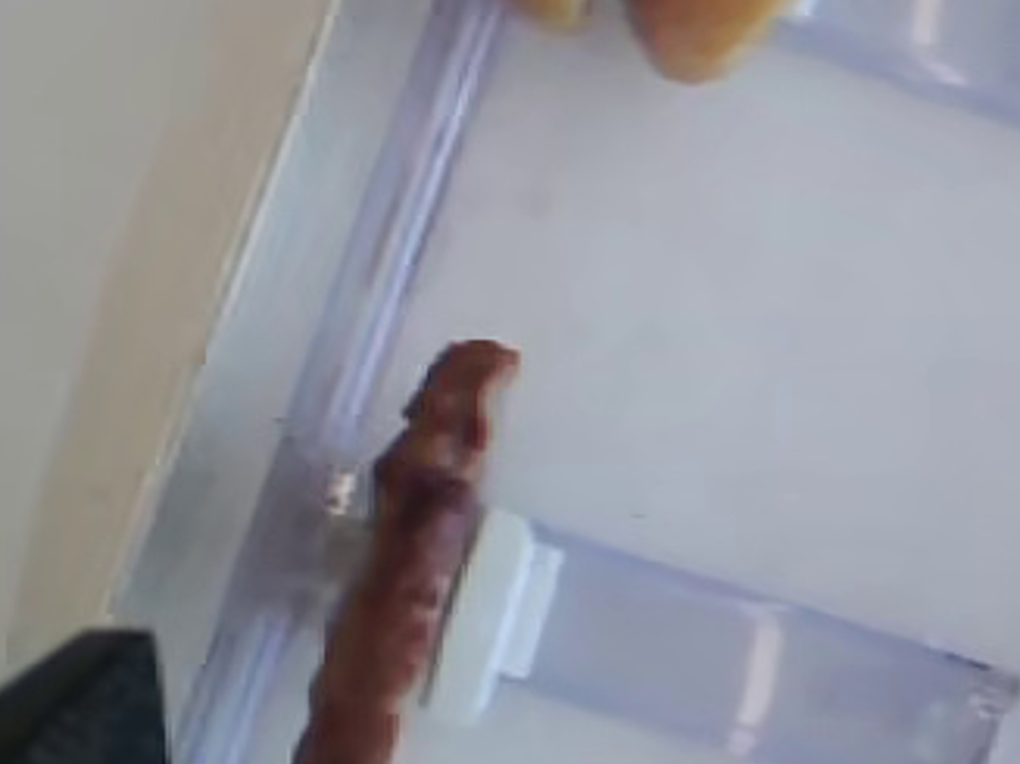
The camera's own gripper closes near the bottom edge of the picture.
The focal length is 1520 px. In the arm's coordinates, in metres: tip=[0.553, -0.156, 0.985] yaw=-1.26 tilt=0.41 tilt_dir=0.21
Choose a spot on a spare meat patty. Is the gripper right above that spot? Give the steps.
Spare meat patty: at (391, 606)
Where the gripper would land: (561, 559)
Error right in the picture ≈ -0.028 m
Error up in the picture ≈ -0.001 m
Picture right, in the arm's axes = (cos(yaw), sin(yaw)) = (cos(-1.26), sin(-1.26)) = (0.306, -0.952)
Picture up, in the arm's axes = (-sin(yaw), cos(yaw)) = (0.952, 0.306)
Move = error right × picture right + error up × picture up = -0.028 × (0.306, -0.952) + (-0.001) × (0.952, 0.306) = (-0.010, 0.026) m
Goal = tip + move = (0.553, -0.156) + (-0.010, 0.026) = (0.543, -0.130) m
Distance to move = √((-0.010)² + 0.026²) = 0.028 m
Lined up (within 0.02 m)? 0.028 ≥ 0.02, so no
